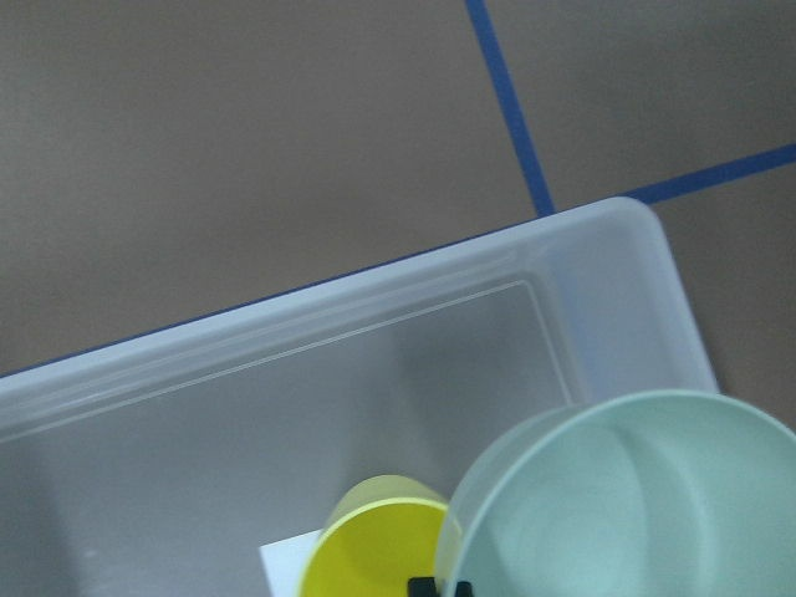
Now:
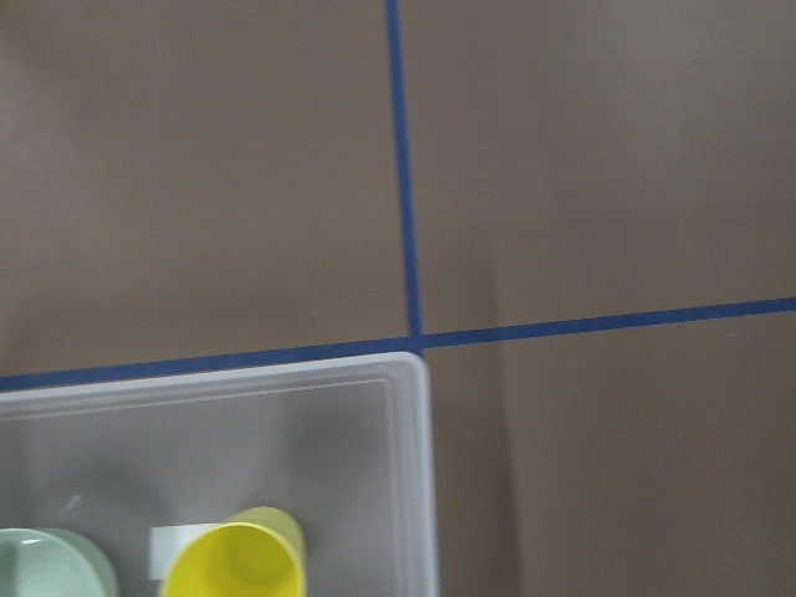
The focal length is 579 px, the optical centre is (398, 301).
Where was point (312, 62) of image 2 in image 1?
out of view
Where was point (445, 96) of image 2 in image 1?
out of view
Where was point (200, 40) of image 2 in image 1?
out of view
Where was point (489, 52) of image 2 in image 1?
out of view
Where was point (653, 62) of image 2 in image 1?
out of view
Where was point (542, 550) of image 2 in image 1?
out of view
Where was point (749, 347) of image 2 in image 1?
out of view
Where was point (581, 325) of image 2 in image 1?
out of view
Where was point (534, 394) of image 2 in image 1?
out of view
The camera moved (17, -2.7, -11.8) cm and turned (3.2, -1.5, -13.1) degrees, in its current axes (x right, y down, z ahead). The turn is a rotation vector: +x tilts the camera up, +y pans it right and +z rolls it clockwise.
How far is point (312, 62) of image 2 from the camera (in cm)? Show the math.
In image 1: out of view, so can't triangulate
Estimated depth: about 42.9 cm
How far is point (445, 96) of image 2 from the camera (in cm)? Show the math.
In image 1: out of view, so can't triangulate
Estimated depth: about 44.9 cm
